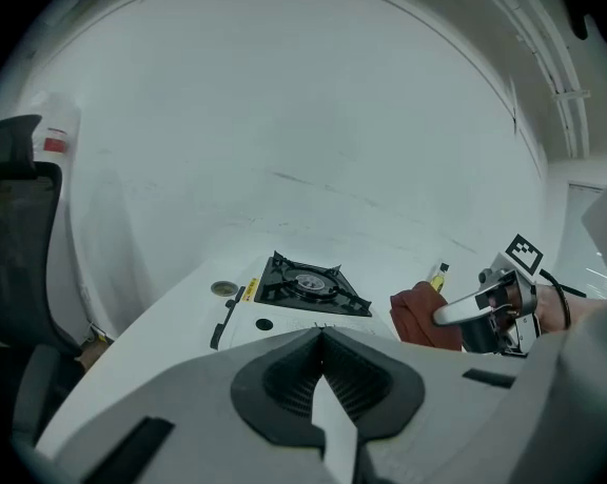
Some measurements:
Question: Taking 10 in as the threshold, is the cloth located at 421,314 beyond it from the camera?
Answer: No

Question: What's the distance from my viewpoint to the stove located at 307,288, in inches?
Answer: About 12.7 in

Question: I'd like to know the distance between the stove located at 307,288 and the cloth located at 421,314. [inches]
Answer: About 8.4 in

